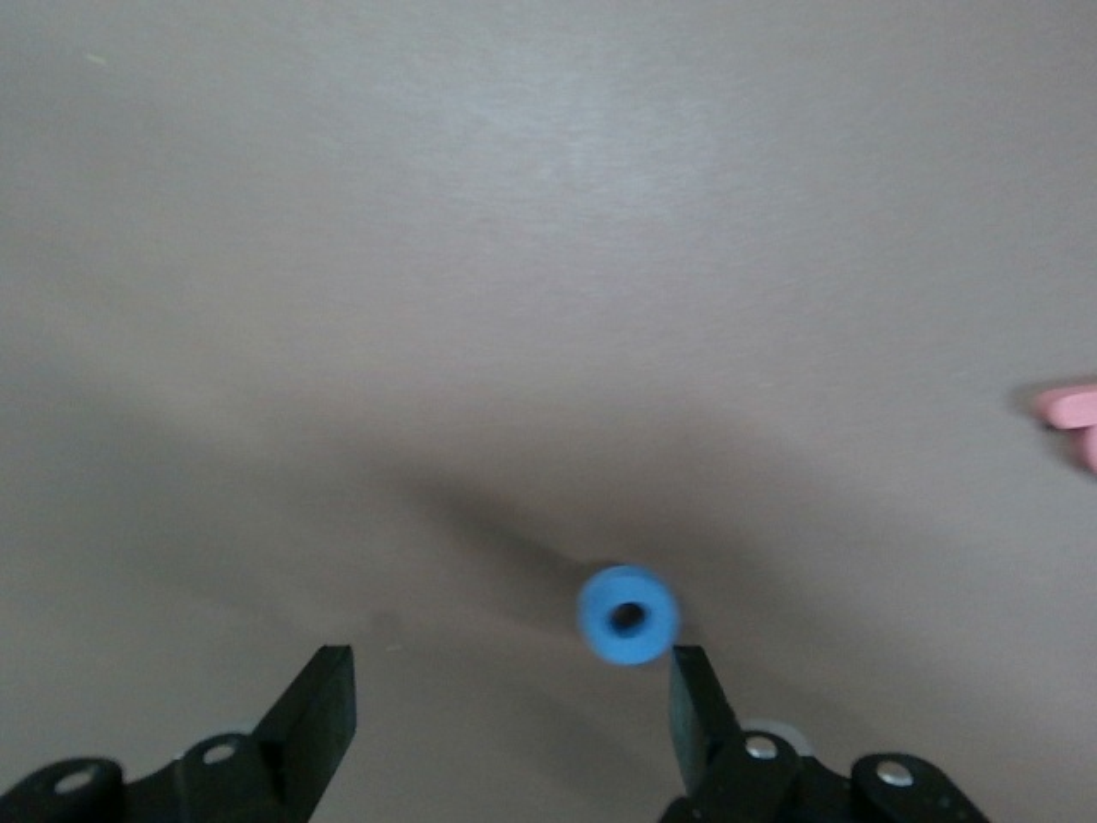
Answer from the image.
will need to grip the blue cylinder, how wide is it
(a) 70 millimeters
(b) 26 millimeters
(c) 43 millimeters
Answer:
b
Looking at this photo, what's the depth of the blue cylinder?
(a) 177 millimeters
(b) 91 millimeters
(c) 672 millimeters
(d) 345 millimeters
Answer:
a
